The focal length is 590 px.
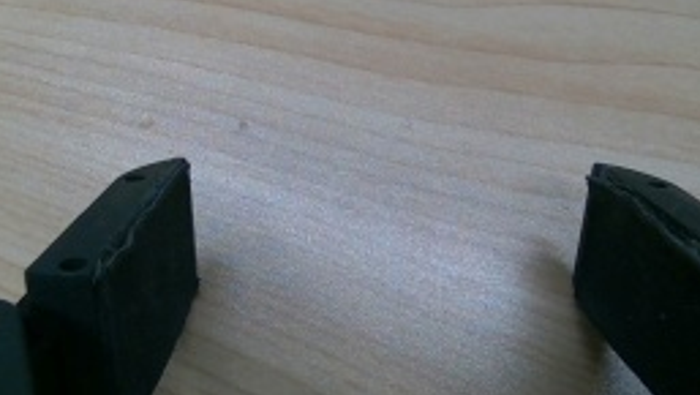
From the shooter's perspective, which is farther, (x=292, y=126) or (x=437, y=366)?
(x=292, y=126)

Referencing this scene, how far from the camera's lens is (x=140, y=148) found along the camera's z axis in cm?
11.7

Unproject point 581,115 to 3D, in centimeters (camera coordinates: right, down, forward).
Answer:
(4.8, -1.7, 12.3)

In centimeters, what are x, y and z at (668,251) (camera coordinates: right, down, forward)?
(3.8, 0.6, 7.2)

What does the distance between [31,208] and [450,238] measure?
79 mm

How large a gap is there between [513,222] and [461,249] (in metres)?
0.012

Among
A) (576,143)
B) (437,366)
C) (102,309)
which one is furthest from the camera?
(576,143)

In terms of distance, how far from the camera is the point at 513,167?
117 millimetres

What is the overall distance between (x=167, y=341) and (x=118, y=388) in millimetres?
15

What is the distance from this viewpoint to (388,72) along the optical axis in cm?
12.7

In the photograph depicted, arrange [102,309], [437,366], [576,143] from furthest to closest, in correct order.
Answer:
[576,143], [437,366], [102,309]

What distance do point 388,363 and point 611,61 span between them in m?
0.082

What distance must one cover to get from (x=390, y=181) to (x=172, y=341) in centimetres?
5.2

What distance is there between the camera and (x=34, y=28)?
130mm

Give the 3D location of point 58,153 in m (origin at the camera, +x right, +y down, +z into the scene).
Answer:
(-0.058, -0.009, 0.116)

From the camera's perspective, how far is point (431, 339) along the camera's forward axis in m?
0.102

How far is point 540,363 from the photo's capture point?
10.0cm

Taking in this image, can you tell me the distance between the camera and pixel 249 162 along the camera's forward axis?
0.381 feet

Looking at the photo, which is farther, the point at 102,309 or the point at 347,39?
the point at 347,39

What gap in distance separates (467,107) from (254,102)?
4.4 centimetres

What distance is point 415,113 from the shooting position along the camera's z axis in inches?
4.81

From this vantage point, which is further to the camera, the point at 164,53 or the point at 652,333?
the point at 164,53

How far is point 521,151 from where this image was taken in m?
0.119
